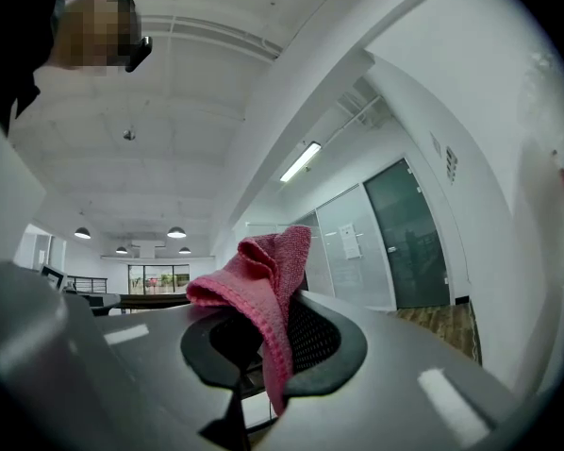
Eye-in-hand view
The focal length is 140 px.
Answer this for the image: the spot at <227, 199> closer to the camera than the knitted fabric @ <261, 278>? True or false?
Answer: false
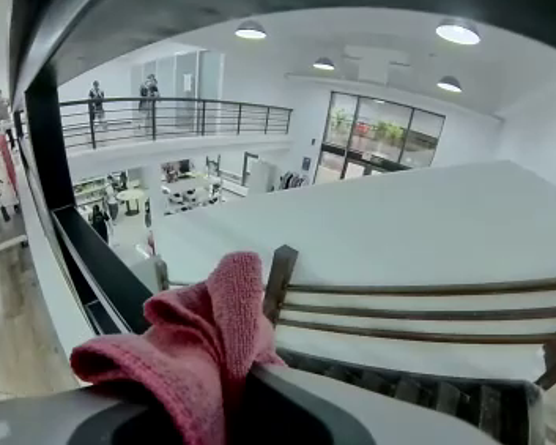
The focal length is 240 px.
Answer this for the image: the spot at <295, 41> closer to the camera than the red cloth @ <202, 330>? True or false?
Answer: false
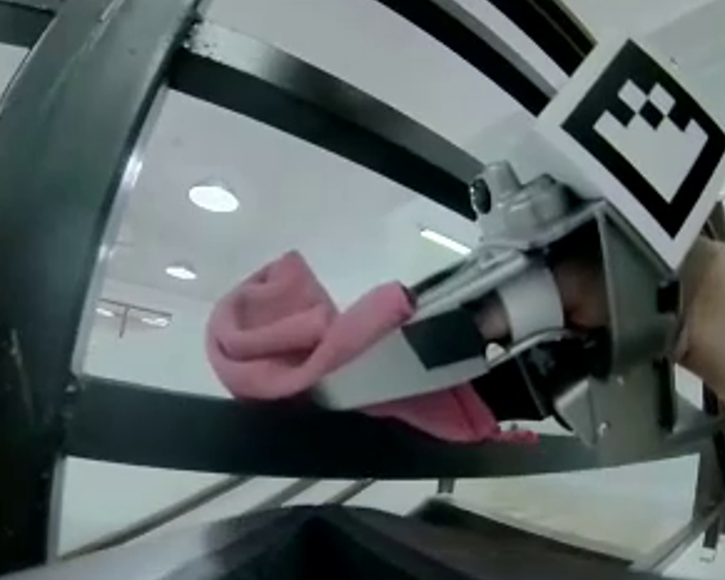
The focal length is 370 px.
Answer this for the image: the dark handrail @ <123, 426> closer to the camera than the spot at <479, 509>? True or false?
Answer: true
